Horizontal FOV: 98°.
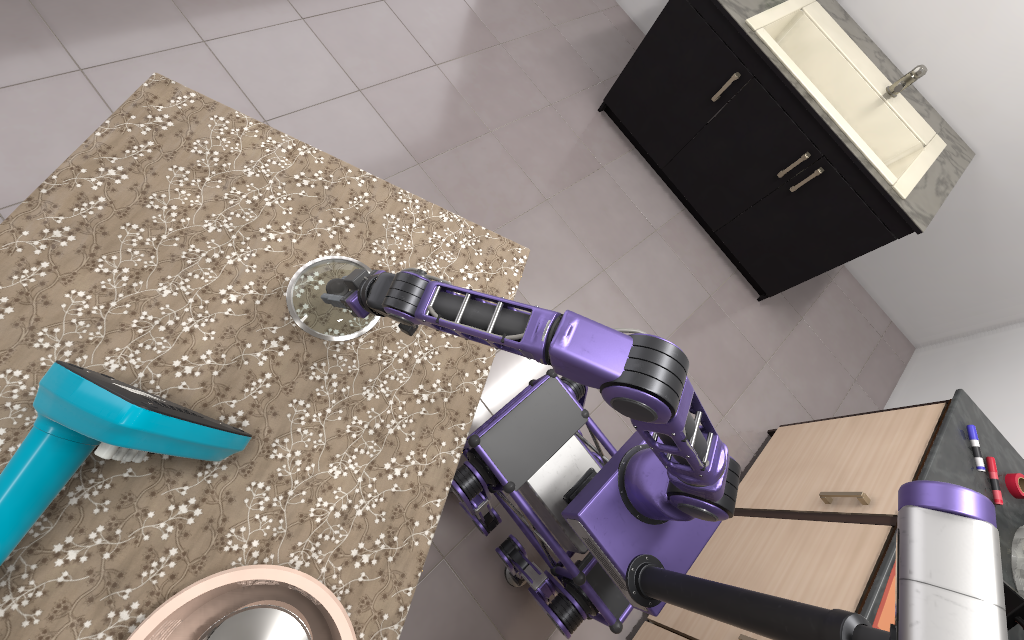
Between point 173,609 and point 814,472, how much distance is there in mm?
1935

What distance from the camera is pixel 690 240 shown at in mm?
2490

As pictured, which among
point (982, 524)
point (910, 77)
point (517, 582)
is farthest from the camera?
point (910, 77)

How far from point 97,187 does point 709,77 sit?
7.345 feet

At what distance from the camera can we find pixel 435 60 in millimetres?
2318

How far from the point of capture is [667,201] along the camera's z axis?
8.316 ft

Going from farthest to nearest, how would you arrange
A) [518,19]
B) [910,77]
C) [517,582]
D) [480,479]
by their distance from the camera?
[518,19], [910,77], [517,582], [480,479]

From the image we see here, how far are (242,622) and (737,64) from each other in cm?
244.8

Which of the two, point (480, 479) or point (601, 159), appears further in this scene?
point (601, 159)

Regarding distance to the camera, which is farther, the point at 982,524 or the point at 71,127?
the point at 71,127

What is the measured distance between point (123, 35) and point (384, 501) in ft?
7.23

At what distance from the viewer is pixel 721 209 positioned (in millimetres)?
2349

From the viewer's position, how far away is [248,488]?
0.81 m

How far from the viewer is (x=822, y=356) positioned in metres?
2.52

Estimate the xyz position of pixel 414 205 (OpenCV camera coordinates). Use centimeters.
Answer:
(-24.1, -28.3, 111.3)

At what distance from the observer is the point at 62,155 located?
158.8cm

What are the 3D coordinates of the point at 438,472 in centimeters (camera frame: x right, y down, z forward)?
(-15.0, 31.2, 92.0)

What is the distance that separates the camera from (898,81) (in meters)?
2.02

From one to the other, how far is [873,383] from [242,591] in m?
3.13

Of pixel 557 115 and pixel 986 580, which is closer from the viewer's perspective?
pixel 986 580

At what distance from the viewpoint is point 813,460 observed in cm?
175.4

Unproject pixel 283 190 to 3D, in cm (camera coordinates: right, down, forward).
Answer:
(-51.5, -29.2, 101.4)

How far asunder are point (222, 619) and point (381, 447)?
344 millimetres
